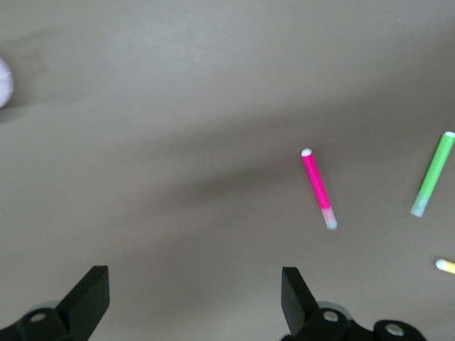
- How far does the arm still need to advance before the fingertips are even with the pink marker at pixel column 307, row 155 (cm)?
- Looks like 26.1 cm.
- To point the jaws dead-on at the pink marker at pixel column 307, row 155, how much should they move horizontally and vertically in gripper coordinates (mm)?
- Move the gripper 142 mm right and 49 mm up.
